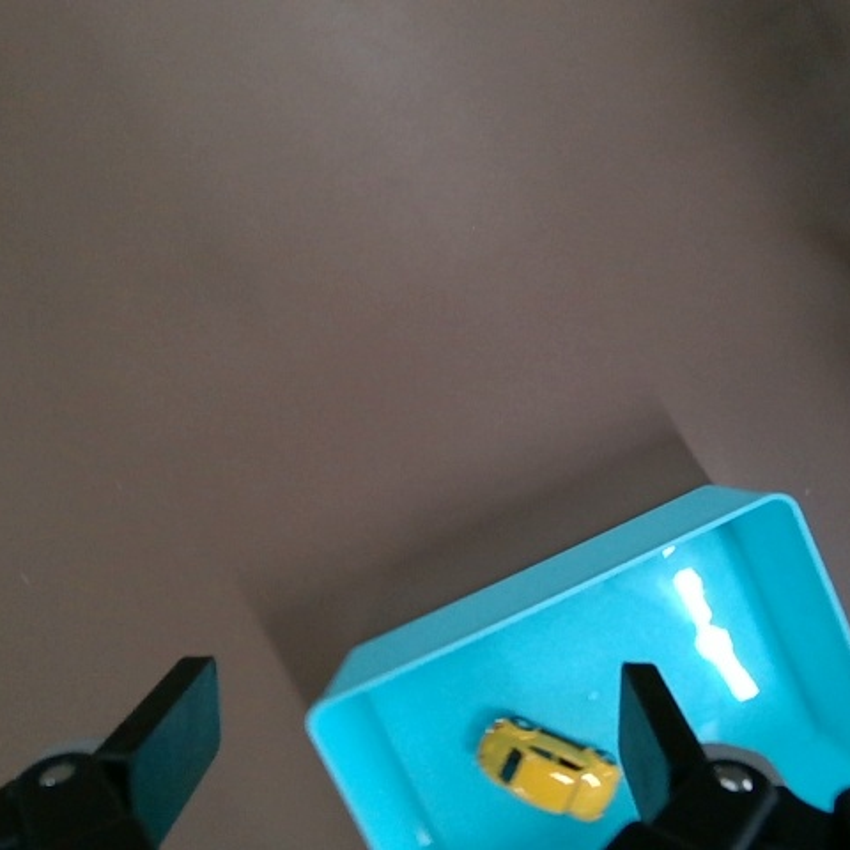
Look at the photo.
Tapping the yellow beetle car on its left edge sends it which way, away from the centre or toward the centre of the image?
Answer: away from the centre
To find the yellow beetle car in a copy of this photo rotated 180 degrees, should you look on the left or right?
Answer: left
